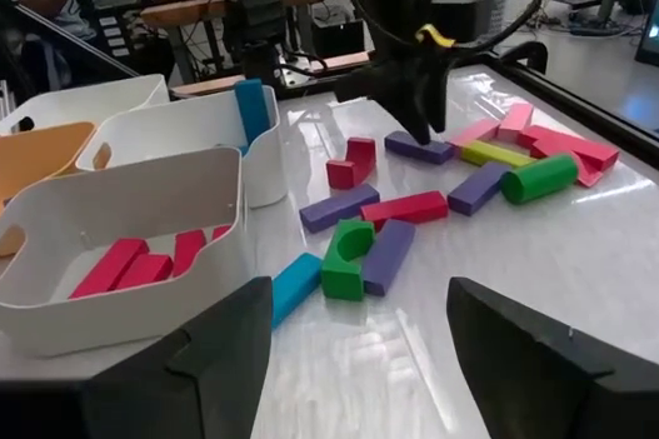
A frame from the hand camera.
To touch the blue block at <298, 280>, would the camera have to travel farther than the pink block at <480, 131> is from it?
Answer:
no
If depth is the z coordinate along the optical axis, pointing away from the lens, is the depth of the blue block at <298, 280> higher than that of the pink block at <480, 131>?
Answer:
no
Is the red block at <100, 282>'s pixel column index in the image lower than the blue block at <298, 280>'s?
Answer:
yes
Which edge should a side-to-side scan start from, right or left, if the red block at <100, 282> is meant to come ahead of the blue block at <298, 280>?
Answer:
left
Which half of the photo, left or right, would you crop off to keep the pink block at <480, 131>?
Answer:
left
